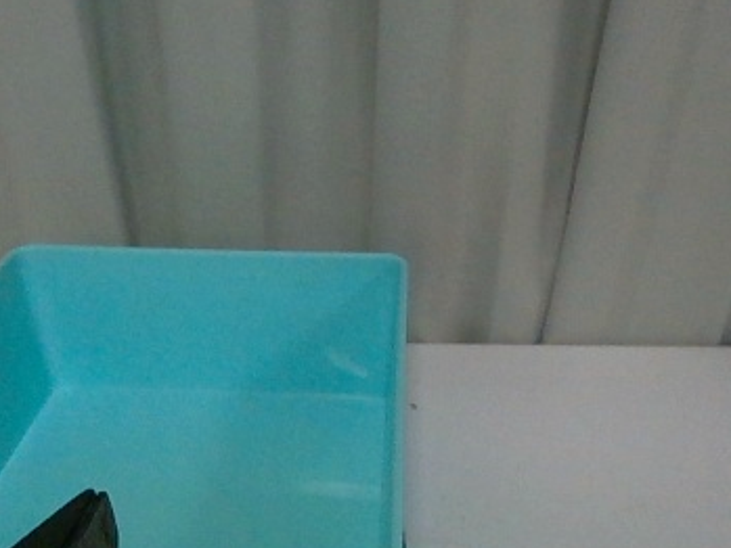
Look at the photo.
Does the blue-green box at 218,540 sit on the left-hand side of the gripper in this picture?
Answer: yes
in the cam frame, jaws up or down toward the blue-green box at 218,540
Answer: down
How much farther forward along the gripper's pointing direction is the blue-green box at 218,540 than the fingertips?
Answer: 24.4 centimetres
